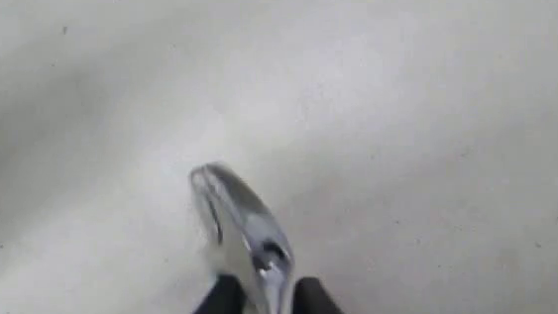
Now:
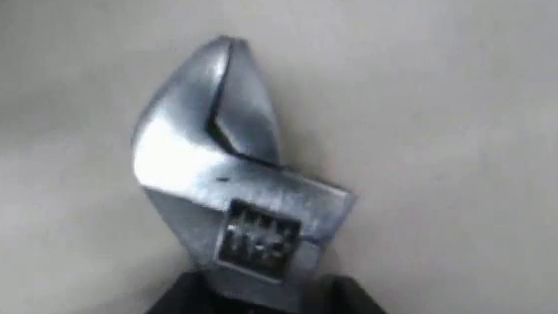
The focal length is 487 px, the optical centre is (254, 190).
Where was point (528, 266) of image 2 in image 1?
[344, 248]
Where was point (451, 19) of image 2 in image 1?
[271, 118]
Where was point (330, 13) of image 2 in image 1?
[206, 124]
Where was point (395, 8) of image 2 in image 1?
[240, 117]
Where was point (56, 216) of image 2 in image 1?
[75, 256]
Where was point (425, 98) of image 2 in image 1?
[266, 162]
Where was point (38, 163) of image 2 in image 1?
[61, 228]
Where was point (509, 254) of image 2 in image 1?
[332, 242]
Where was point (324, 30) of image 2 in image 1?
[205, 133]
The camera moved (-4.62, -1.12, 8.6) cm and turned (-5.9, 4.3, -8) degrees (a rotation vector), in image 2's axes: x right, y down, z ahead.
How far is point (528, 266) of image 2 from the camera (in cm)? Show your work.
Match in image 1: (344, 248)
Lens distortion: small
Without the rotation = (344, 248) rotated by (5.9, -4.3, 8) degrees = (301, 207)
Disparity in x = 301 - 528 = -227 px
Pixels from centre = 301 - 254 = 47 px
Depth = (focal length * move right - pixels from centre * move ahead) / disparity = (487 * (-4.62) - 47 * 8.6) / (-227) = (-2249.94 - 404.2) / (-227) = -2654.14 / (-227) = 11.7 cm
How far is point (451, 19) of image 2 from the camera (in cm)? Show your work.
Match in image 1: (271, 118)
Lens distortion: small
Without the rotation = (271, 118) rotated by (5.9, -4.3, 8) degrees = (248, 67)
Disparity in x = 248 - 451 = -203 px
Pixels from centre = 248 - 254 = -6 px
Depth = (focal length * move right - pixels from centre * move ahead) / disparity = (487 * (-4.62) - (-6) * 8.6) / (-203) = (-2249.94 - (-51.6)) / (-203) = -2198.34 / (-203) = 10.8 cm
